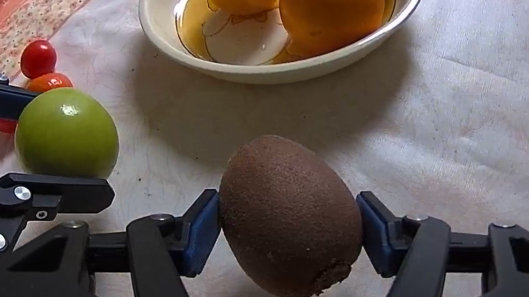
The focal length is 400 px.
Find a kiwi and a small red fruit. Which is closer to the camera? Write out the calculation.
Kiwi: at (289, 218), depth: about 11.6 cm
Small red fruit: at (39, 56), depth: about 28.0 cm
Depths: 11.6 < 28.0
Closer to the camera: kiwi
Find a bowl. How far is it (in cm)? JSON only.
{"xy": [248, 51], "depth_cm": 26.3}
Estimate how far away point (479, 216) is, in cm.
17.8
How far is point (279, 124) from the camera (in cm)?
23.1
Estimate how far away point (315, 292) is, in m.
0.120
